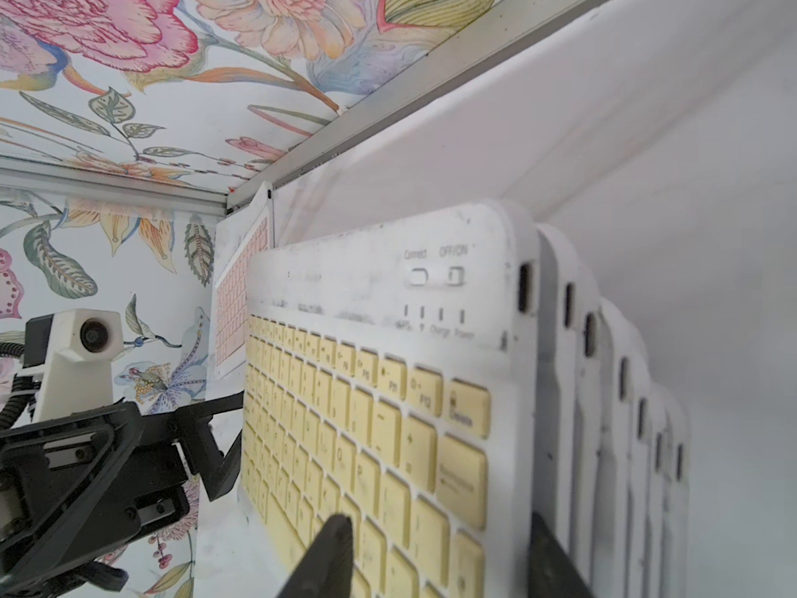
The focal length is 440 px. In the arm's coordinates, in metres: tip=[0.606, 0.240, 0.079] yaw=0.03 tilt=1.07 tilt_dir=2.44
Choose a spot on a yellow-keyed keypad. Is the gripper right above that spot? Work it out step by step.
Yellow-keyed keypad: at (394, 430)
Where the gripper would land: (434, 543)
Gap right in the image ≈ -0.019 m
Gap up in the image ≈ 0.020 m
Image right, in the arm's axes = (cos(yaw), sin(yaw)) = (cos(0.03), sin(0.03)) = (1.000, 0.030)
Image up, in the arm's axes = (-sin(yaw), cos(yaw)) = (-0.030, 1.000)
Move = gap right * image right + gap up * image up = -0.019 * (1.000, 0.030) + 0.020 * (-0.030, 1.000) = (-0.020, 0.019) m
New position = tip + move = (0.606, 0.240) + (-0.020, 0.019) = (0.586, 0.259) m
Distance to move = sqrt((-0.020)^2 + 0.019^2) = 0.028 m
Lined up (within 0.02 m)? 0.028 >= 0.02, so no
